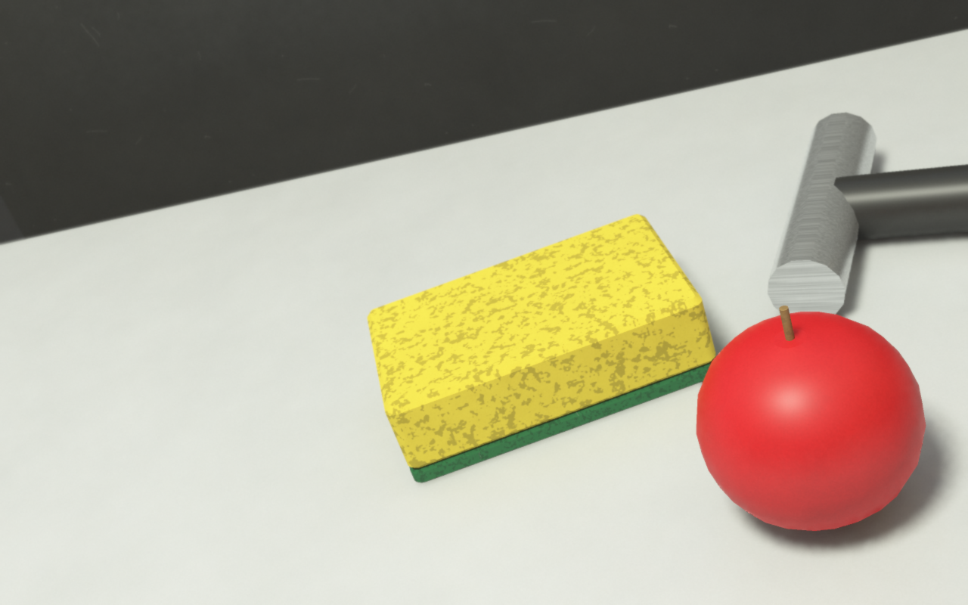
From where the camera sits, does the spot at (677, 246) lie nearer than the spot at (616, 423)? Yes or no? no
For this image, determine the depth of the spot at (16, 521). The spot at (16, 521) sits about 498 mm away.
Along the viewing direction, how far away is the spot at (541, 190)? Somewhere near 602 mm.
